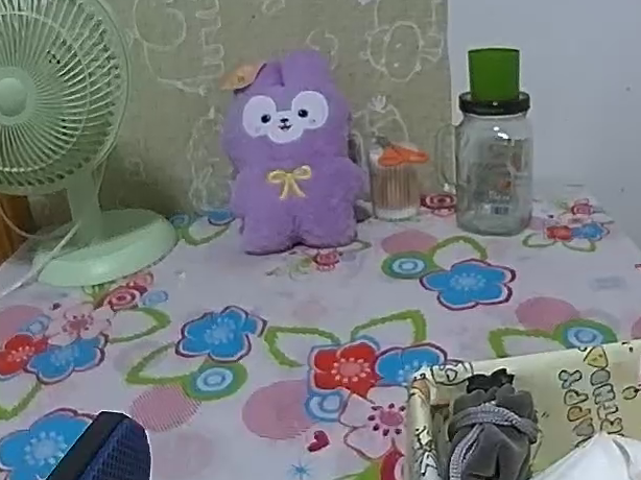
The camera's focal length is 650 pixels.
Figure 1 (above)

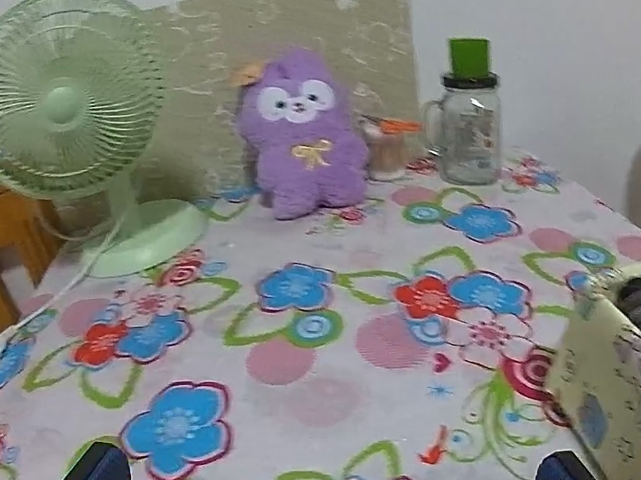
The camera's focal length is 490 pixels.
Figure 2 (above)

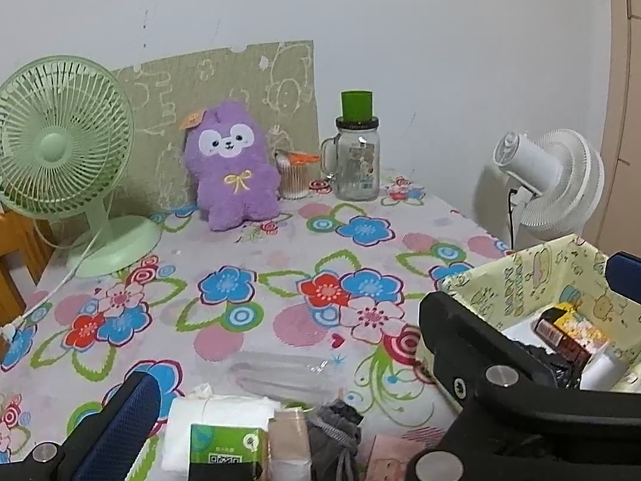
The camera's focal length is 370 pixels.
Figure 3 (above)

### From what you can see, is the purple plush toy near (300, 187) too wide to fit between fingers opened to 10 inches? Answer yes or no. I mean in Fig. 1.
No.

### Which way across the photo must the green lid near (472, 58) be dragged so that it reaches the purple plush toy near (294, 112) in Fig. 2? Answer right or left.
Left.

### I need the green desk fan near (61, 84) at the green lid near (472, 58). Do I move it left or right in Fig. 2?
Right.

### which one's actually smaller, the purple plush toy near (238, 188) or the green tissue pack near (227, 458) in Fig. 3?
The green tissue pack.

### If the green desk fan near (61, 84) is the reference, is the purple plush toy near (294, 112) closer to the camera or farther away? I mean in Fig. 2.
Farther.

